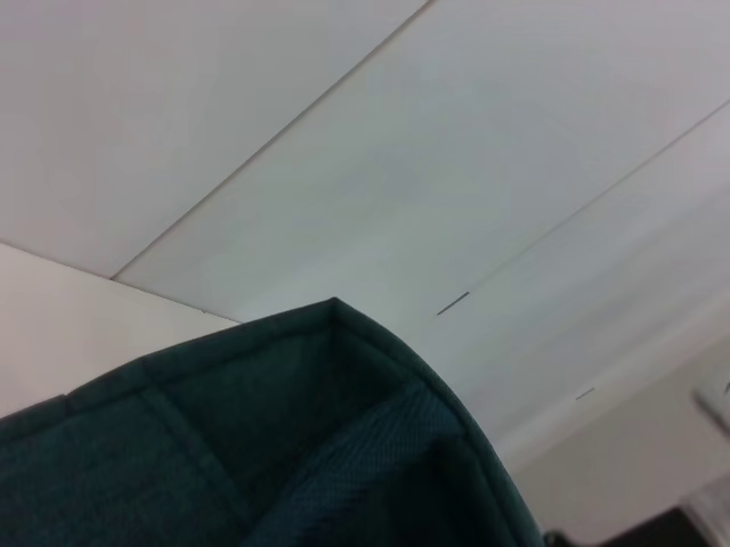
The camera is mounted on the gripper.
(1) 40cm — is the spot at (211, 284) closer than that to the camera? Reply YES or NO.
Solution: NO
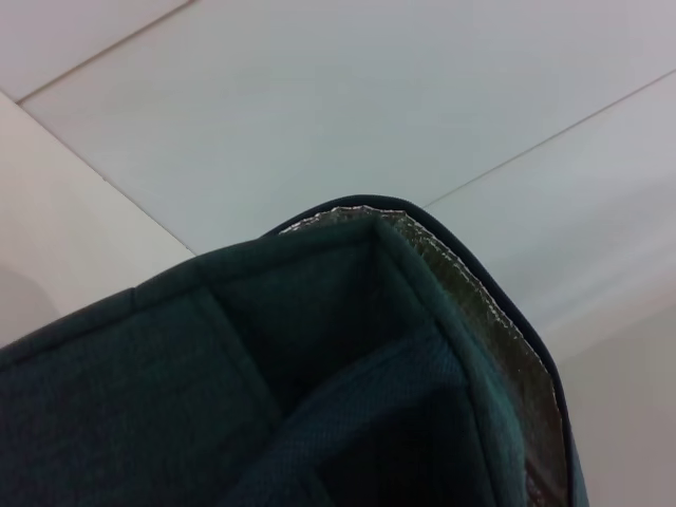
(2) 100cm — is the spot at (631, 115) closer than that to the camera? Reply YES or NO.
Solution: YES
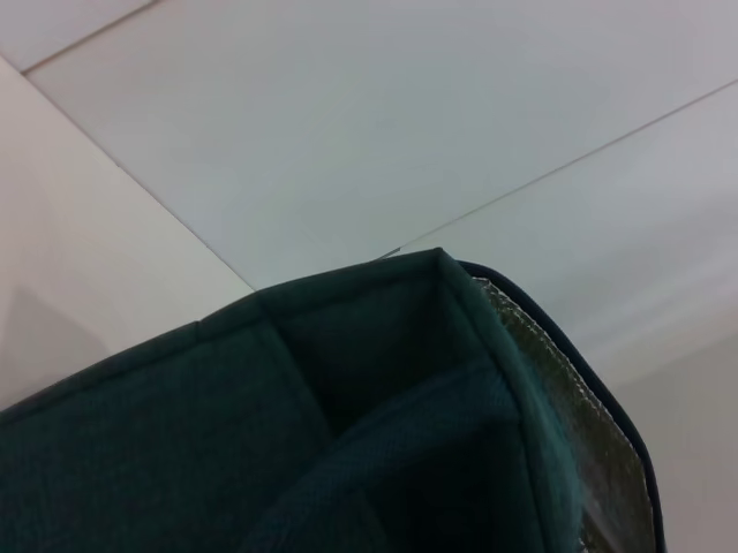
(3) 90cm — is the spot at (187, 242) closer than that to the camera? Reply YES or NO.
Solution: YES
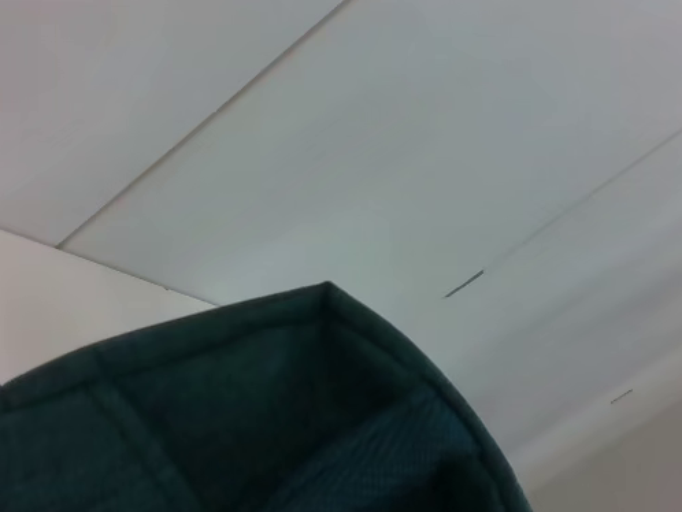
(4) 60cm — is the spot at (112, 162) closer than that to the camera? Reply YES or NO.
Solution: YES
